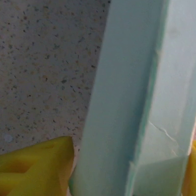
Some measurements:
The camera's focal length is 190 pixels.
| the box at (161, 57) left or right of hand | right |
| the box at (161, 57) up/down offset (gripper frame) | up: 4.9 cm |
